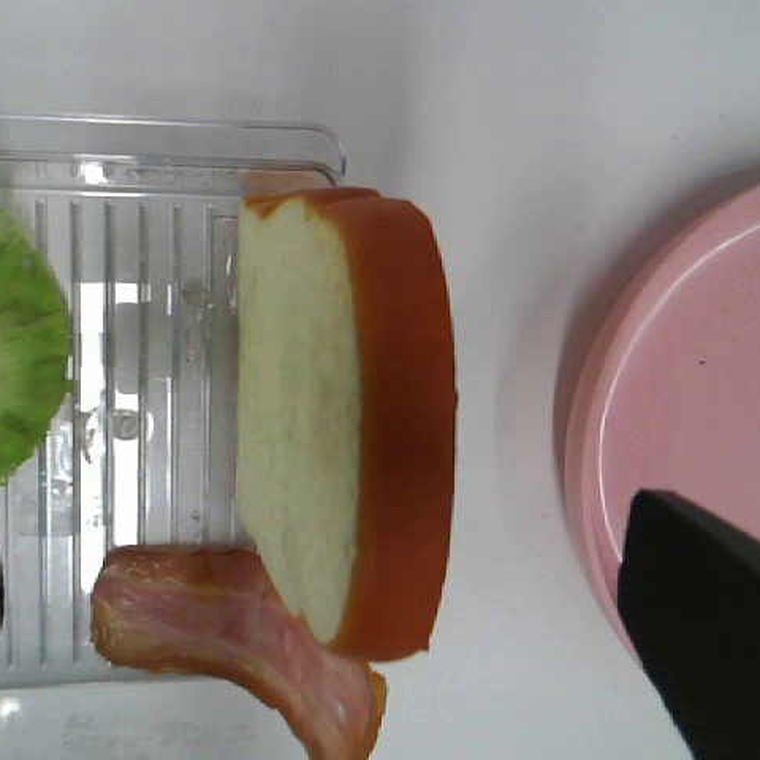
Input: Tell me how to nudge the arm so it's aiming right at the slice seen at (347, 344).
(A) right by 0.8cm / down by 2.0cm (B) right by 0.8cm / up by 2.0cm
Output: B
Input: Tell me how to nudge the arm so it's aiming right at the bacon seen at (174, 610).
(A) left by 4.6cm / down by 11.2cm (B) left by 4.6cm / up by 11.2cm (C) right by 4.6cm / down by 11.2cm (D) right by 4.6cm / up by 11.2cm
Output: A
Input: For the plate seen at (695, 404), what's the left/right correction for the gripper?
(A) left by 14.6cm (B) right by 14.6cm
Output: B
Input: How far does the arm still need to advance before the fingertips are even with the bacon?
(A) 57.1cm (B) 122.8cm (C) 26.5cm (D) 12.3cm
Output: D
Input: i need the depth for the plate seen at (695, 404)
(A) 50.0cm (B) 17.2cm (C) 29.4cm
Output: C
